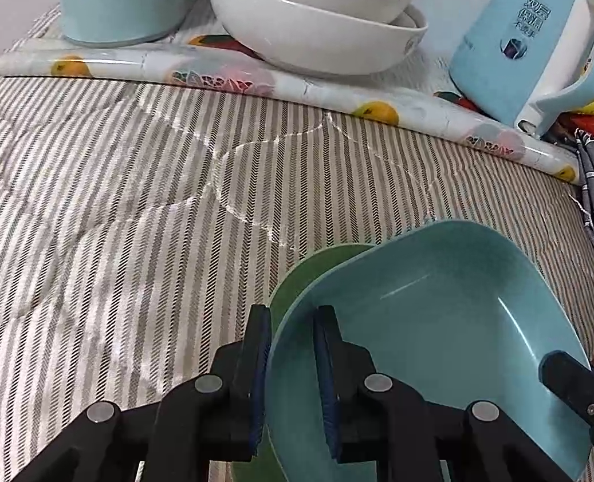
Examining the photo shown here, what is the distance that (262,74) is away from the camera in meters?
0.237

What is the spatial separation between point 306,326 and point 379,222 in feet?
0.399

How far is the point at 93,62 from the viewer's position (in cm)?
21.1

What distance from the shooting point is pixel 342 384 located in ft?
0.264

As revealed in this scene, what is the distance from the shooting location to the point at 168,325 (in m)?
0.160

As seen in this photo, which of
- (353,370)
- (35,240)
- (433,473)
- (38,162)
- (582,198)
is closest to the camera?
(433,473)

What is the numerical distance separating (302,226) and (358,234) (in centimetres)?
3.5

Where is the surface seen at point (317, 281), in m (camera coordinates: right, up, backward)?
(0.007, -0.013, -0.116)

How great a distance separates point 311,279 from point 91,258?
0.116 m

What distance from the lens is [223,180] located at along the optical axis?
209mm

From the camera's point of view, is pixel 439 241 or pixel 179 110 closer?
pixel 439 241

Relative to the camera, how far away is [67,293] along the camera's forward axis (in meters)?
0.153

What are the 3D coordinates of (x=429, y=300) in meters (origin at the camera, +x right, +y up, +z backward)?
(0.058, -0.026, -0.145)

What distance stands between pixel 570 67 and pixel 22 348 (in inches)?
18.24

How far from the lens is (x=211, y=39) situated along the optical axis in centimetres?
28.1

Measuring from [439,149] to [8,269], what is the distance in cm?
32.7

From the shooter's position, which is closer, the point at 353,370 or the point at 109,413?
the point at 109,413

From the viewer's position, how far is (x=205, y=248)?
0.185m

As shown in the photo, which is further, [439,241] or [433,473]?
[439,241]

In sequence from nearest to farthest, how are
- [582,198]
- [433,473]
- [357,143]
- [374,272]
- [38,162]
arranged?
1. [433,473]
2. [374,272]
3. [38,162]
4. [357,143]
5. [582,198]

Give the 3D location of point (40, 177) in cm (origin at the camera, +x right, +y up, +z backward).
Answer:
(-16.2, 3.8, -17.7)

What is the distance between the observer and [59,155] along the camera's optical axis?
18.7cm

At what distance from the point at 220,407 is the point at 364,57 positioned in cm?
24.1
